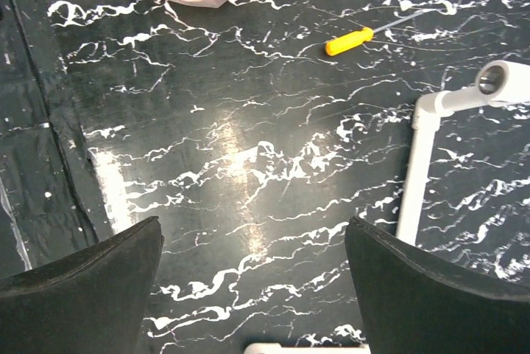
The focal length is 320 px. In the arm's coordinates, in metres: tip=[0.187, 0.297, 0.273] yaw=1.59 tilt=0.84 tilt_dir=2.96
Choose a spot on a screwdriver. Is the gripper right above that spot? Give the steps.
Screwdriver: pixel (354, 38)
Where the gripper would land: (206, 185)
Offset right in the picture: about 0.190 m
Offset up in the picture: about 0.186 m
Picture right, in the arm's axes = (cos(yaw), sin(yaw)) = (cos(1.59), sin(1.59)) = (-0.019, 1.000)
Picture up, in the arm's axes = (-sin(yaw), cos(yaw)) = (-1.000, -0.019)
Move = offset right * picture right + offset up * picture up = 0.190 * (-0.019, 1.000) + 0.186 * (-1.000, -0.019) = (-0.190, 0.186) m
Target = tip + move = (0.187, 0.297) + (-0.190, 0.186) = (-0.003, 0.483) m
Distance to move = sqrt((-0.190)^2 + 0.186^2) = 0.266 m
Lined up (within 0.02 m)? 0.266 >= 0.02, so no
